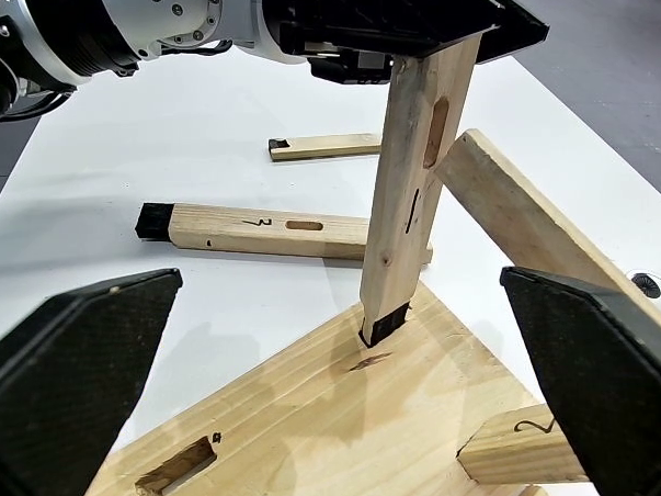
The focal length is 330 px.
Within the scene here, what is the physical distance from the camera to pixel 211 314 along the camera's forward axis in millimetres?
251

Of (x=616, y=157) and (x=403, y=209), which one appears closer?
(x=403, y=209)

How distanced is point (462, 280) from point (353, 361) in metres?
0.14

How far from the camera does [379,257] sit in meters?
0.19

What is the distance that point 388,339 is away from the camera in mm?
226

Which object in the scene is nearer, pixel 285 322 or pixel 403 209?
pixel 403 209

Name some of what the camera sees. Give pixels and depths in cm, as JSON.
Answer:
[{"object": "board", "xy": [300, 417], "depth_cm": 19.0}]

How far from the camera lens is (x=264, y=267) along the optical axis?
28.3cm

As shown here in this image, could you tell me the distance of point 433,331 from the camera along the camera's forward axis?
0.23 metres

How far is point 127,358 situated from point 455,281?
0.27 metres

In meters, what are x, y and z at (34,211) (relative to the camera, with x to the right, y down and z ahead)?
(-0.264, -0.032, 0.299)

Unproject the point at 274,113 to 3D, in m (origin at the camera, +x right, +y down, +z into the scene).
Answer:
(-0.072, -0.173, 0.437)

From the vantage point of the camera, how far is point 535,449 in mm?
140

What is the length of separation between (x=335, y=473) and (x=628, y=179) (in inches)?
19.34

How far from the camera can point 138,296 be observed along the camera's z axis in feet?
0.26

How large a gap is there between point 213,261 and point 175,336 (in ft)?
0.23

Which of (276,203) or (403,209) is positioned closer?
(403,209)

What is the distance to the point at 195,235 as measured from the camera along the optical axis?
10.82 inches
